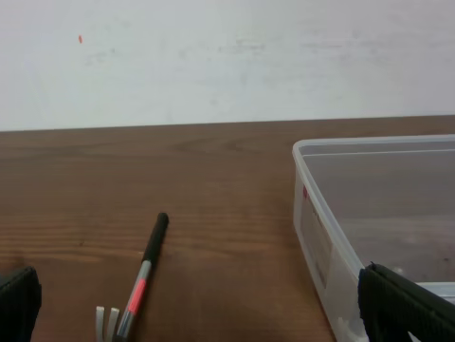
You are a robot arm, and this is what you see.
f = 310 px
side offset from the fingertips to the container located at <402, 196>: 0.225 metres right
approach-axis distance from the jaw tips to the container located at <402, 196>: 0.234 metres
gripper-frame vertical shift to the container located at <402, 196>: 0.108 metres down
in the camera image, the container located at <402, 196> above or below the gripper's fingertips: above
